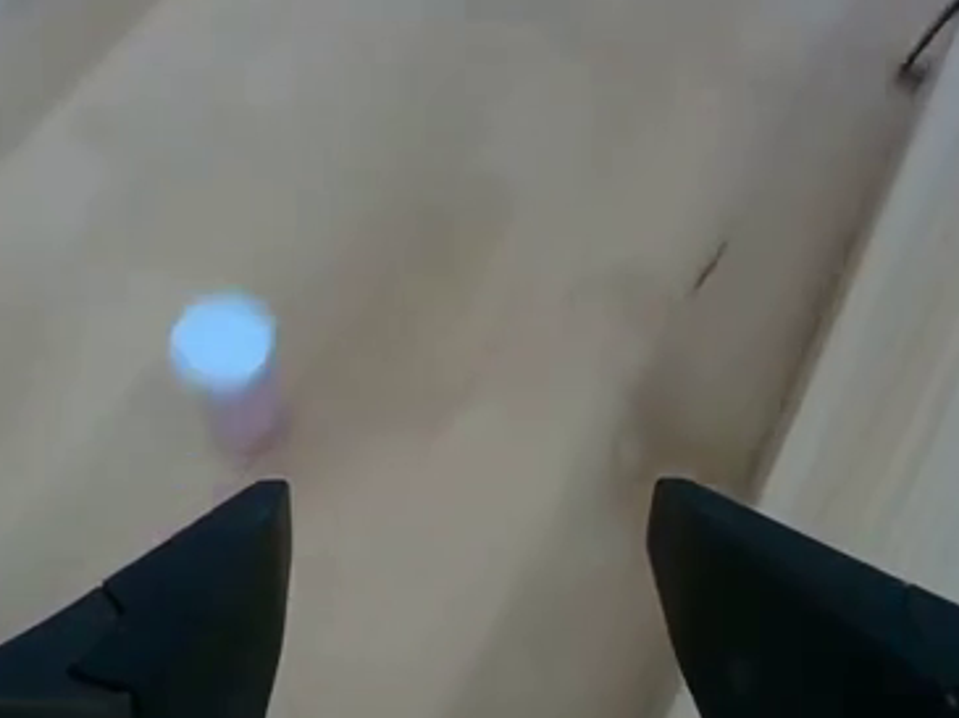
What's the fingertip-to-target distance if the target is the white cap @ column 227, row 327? 0.134 metres
